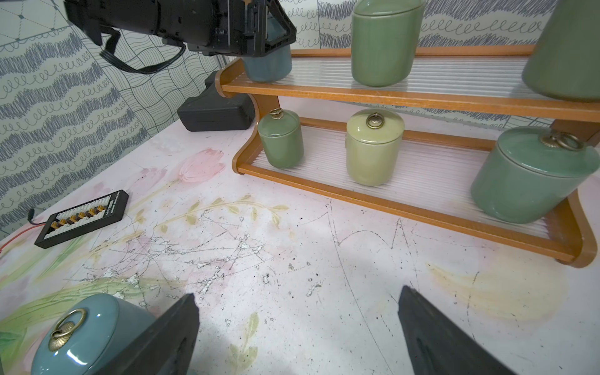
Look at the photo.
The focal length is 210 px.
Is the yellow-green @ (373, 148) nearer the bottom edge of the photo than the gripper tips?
No.
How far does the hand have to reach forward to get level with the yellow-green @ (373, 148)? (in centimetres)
21.6cm.
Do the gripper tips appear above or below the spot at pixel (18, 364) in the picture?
Above.
